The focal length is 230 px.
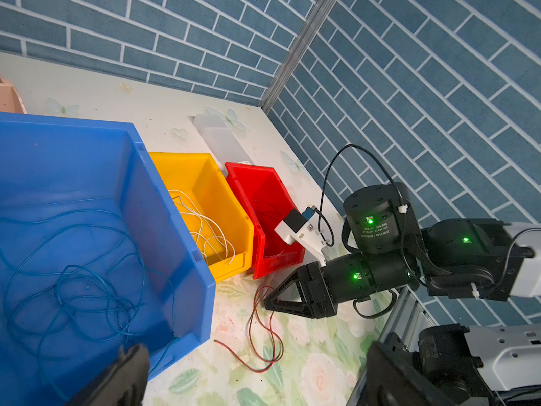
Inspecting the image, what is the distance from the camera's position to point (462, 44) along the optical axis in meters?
0.524

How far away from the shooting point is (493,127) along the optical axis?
20.20 inches

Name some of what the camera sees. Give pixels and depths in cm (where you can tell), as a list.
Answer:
- blue plastic bin (156,196): 23.0 cm
- yellow plastic bin (209,183): 36.5 cm
- red-brown cable (250,334)
- red plastic bin (268,196): 45.1 cm

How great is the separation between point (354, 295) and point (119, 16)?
599 millimetres

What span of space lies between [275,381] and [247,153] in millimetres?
452

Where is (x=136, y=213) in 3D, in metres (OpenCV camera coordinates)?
(-0.165, 0.012, 0.269)

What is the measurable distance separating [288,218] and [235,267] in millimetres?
100

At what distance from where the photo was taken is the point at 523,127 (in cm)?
48.9

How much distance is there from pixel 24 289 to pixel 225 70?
62.9 centimetres

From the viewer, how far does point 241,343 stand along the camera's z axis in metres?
0.295

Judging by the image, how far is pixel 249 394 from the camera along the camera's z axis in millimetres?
264

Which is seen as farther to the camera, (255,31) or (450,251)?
(255,31)

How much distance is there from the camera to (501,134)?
50.8 cm

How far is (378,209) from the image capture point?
0.243 metres

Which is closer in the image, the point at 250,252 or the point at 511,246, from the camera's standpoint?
the point at 511,246

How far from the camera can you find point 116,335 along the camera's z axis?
0.722ft

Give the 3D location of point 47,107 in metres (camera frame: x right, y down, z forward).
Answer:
(-0.338, -0.136, 0.331)

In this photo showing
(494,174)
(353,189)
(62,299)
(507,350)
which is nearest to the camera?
(62,299)
